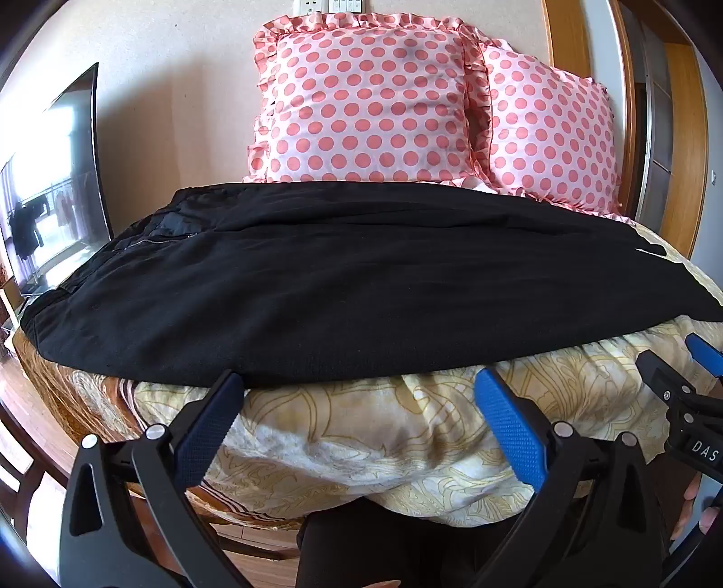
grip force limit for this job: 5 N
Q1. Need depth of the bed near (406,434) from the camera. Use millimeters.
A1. 98

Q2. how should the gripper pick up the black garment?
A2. pinch an edge of the fabric and lift gently

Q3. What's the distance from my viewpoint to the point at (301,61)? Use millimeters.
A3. 410

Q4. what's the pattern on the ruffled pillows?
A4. pink polka dots

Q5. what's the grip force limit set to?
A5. 5 N

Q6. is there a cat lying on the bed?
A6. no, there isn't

